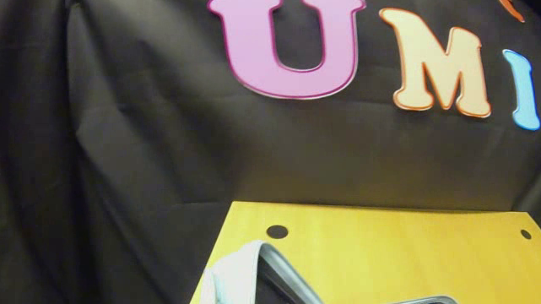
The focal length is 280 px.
From where the picture was taken, pixel [424, 100] is about 58.1cm away.
The distance between the lens and pixel [101, 43] is 56.4cm.
Pixel [434, 134] is at a depth of 61.3cm.
